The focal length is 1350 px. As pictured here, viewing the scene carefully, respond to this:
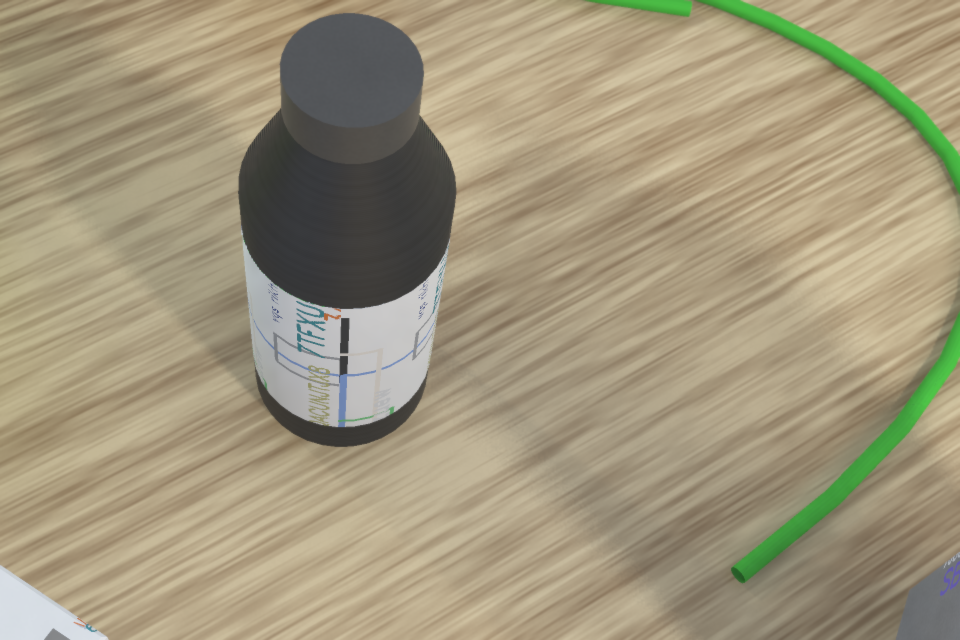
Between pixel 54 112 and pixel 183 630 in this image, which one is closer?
pixel 183 630

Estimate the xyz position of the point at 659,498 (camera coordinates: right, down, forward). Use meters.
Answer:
(0.053, 0.053, 0.398)

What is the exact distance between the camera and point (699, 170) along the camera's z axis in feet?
1.494

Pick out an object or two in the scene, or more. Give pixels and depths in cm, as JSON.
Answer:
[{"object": "bottle", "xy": [345, 233], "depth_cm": 30.0}]

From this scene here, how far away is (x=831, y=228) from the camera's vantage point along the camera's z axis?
0.450m

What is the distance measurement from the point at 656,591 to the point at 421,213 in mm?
143

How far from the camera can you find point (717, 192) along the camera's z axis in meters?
0.452

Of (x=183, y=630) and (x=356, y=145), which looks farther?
(x=183, y=630)

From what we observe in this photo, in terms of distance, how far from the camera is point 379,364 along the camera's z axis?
35.1 cm

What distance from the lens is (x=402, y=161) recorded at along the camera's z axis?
29.5 cm

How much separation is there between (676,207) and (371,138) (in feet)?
0.622

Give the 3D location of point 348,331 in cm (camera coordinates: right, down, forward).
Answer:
(-3.2, 0.3, 33.0)

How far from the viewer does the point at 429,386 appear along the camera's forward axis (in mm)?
407

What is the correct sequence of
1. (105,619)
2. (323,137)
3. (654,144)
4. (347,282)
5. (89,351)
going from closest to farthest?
(323,137), (347,282), (105,619), (89,351), (654,144)

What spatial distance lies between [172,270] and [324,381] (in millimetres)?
87

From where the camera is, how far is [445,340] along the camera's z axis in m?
0.415

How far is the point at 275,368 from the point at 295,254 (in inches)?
2.60

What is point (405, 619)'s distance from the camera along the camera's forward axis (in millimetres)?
373
